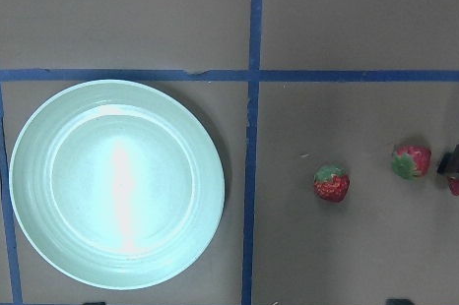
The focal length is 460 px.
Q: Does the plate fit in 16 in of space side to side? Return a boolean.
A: True
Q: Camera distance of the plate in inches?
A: ~17.3 in
